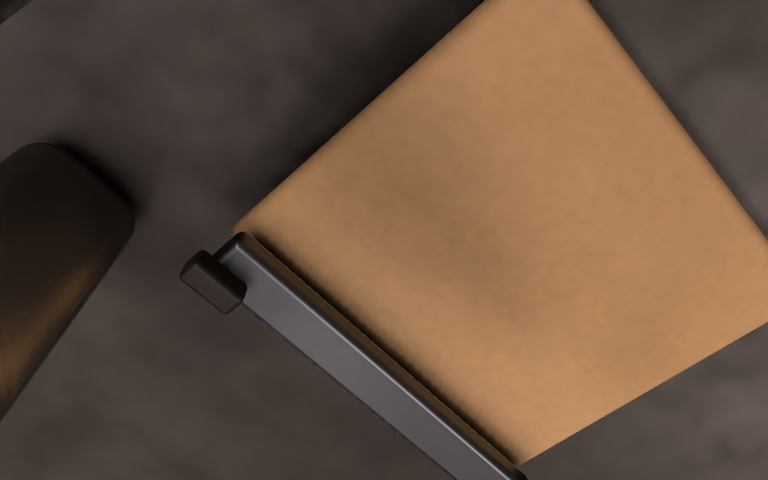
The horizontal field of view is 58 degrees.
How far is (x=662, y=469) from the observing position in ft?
1.067

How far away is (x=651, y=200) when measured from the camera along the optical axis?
0.229m

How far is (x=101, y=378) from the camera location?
1.012 ft

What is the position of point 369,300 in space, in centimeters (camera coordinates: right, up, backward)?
(-0.5, -2.2, -25.3)

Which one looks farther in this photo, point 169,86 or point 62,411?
point 62,411

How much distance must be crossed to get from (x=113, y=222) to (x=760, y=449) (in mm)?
297

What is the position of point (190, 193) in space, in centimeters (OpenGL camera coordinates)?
(-7.4, 1.8, -26.1)

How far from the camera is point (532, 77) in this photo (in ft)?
0.690

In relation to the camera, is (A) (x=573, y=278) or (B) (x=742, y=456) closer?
(A) (x=573, y=278)

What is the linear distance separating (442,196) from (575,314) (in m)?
0.069

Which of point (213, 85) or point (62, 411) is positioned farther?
point (62, 411)

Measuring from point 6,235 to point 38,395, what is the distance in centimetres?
14.3

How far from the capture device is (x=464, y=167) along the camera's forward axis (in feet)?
0.740

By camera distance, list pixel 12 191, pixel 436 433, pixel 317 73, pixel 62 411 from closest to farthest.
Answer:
pixel 12 191, pixel 317 73, pixel 436 433, pixel 62 411

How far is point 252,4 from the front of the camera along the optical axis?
226 mm

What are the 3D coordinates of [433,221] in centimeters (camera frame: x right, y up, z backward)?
(1.7, 0.6, -23.6)

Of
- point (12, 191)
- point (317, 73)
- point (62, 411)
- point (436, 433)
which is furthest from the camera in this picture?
point (62, 411)

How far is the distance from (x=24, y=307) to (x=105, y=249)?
0.045m

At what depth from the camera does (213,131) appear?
24.9 cm

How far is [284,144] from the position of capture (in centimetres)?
25.0

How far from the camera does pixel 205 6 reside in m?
0.227

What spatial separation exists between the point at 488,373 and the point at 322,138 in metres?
0.110

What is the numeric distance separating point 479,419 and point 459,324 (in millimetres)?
49
